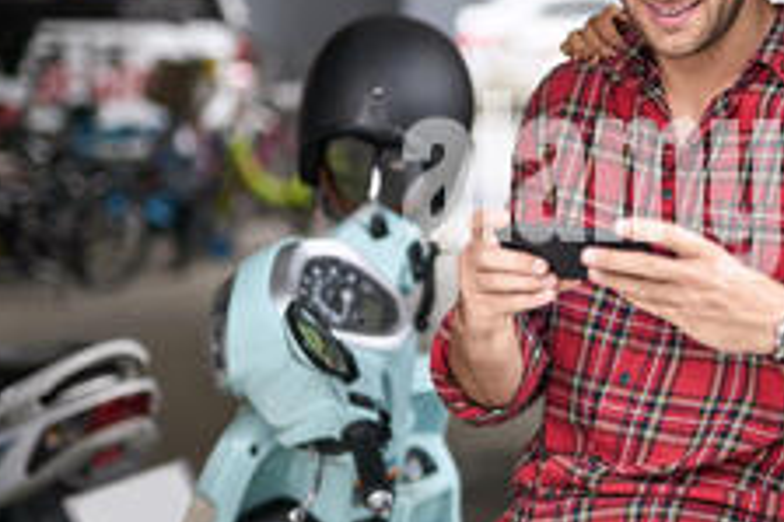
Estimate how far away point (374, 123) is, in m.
2.576
